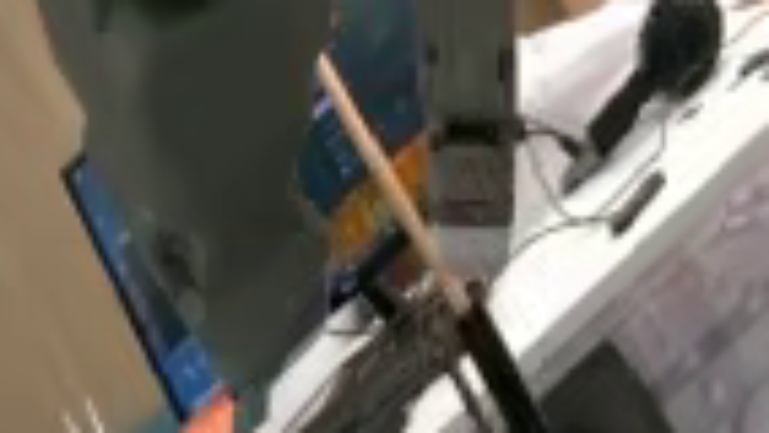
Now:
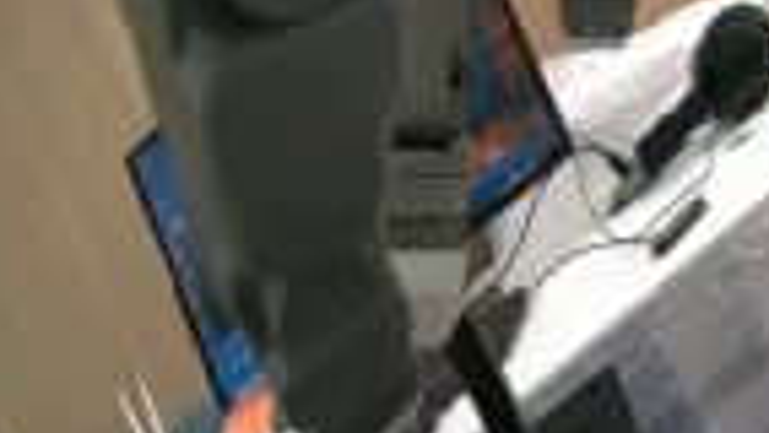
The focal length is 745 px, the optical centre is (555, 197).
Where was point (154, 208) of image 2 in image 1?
[94, 223]
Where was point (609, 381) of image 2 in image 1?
[608, 353]
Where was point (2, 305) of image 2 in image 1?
out of view
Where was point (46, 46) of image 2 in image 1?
out of view
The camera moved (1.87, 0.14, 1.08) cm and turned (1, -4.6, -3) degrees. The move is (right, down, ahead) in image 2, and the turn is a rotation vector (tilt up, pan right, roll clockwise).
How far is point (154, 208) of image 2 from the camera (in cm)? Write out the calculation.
In image 1: (94, 223)
Lens distortion: small
With the camera's turn undone = (94, 223) rotated by (-1, 4.6, 3) degrees = (172, 213)
Shift in x = 172 - 154 = 18 px
Pixels from centre = 172 - 555 = -383 px
Depth = (focal length × move right - pixels from centre × move ahead) / shift = (745 × 1.87 - (-383) × 1.08) / 18 = (1393.15 - (-413.64)) / 18 = 1806.79 / 18 = 100.4 cm
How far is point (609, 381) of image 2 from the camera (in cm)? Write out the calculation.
In image 1: (608, 353)
Lens distortion: small, but non-square pixels can throw off triangulation
Estimated depth ≈ 23.9 cm
